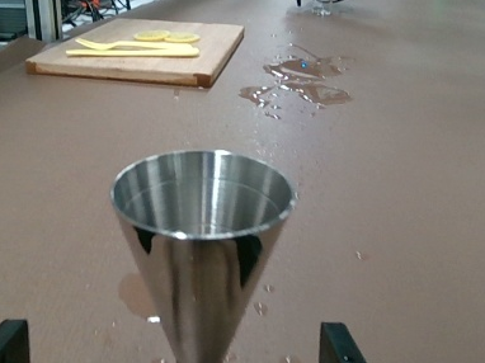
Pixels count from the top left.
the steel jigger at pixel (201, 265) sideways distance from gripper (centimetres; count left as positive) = -1
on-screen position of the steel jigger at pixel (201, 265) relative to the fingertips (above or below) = above
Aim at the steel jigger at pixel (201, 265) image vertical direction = up
